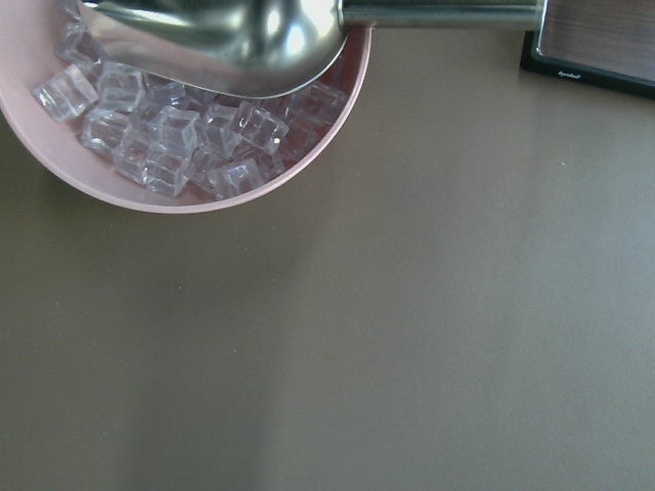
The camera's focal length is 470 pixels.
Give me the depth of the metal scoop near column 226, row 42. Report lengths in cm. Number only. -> 23.5
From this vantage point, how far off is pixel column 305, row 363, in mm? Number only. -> 322
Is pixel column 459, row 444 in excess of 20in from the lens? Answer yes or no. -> no
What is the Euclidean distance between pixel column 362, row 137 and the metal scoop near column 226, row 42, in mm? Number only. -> 130
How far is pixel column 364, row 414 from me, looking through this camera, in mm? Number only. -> 320
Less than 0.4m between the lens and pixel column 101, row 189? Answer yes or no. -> yes
